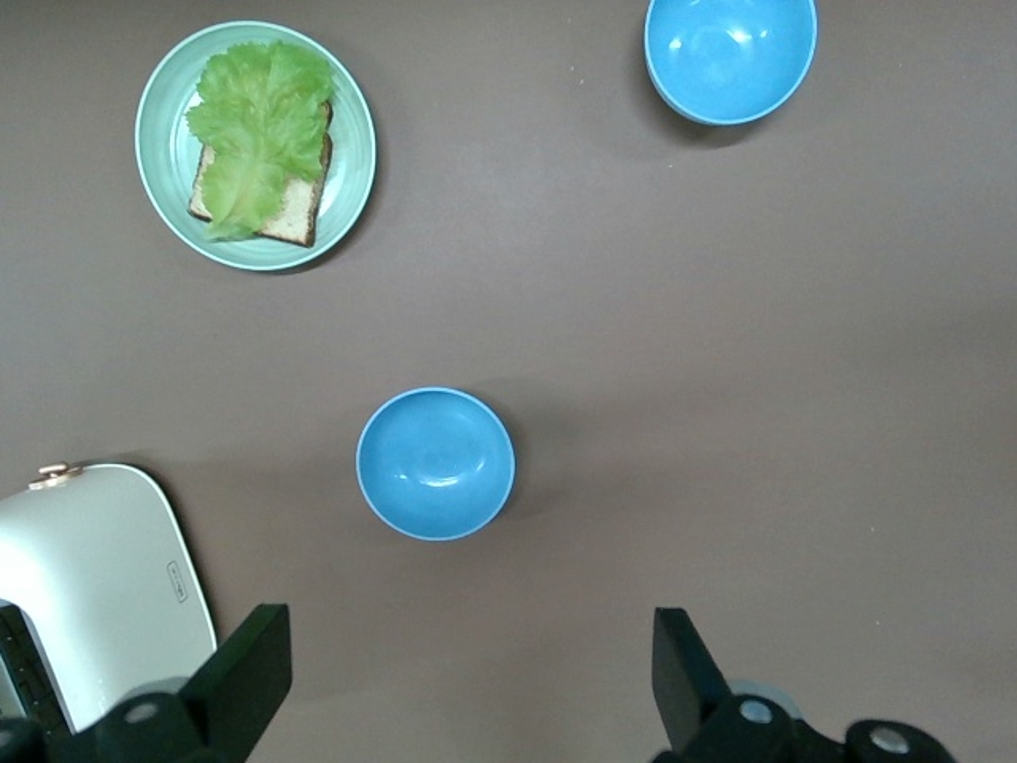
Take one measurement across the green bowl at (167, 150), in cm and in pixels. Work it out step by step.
True span ≈ 19.9 cm
Edges: (135, 145), (375, 145)
Apparent span = 375 − 135 = 240 px
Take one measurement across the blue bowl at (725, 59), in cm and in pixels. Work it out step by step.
True span ≈ 12.8 cm
Edges: (647, 62), (809, 62)
Apparent span = 809 − 647 = 162 px
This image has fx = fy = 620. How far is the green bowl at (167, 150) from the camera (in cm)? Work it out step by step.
Depth = focal length × true span / apparent span = 620 × 19.9 / 240 = 51.4 cm
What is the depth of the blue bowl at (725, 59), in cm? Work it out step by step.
Depth = focal length × true span / apparent span = 620 × 12.8 / 162 = 49.0 cm
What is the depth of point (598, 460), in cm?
57.9
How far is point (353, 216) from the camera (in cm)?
52.6
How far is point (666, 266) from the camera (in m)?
0.552
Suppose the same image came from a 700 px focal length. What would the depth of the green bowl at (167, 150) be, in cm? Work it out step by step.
Depth = focal length × true span / apparent span = 700 × 19.9 / 240 = 58.0 cm
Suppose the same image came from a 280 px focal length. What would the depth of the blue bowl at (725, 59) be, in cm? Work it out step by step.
Depth = focal length × true span / apparent span = 280 × 12.8 / 162 = 22.1 cm
